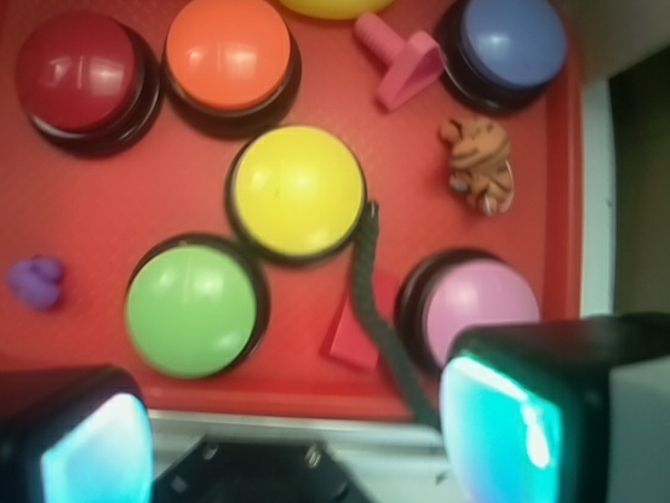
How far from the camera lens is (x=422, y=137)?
0.271 m

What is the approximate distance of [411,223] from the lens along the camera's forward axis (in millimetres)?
269

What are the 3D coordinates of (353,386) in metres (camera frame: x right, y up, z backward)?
(0.012, -0.088, -0.264)

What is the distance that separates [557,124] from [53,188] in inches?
13.72

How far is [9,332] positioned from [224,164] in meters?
0.182

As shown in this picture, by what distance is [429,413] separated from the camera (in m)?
0.251

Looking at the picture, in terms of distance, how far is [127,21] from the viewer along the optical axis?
260 millimetres

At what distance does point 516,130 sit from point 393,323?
161mm

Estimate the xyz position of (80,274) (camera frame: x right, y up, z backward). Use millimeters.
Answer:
(-167, -15, -246)

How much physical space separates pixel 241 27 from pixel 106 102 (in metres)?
0.093

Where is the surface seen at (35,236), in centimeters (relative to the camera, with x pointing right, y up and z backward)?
(-19.7, 0.9, -24.2)

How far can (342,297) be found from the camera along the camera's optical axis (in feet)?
0.865

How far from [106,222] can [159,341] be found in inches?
3.65

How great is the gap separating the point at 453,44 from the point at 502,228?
12.5cm

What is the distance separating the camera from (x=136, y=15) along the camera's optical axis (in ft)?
0.857

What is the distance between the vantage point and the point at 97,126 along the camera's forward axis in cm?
23.0

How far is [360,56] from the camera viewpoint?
10.55 inches

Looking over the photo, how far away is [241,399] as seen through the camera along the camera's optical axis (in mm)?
248
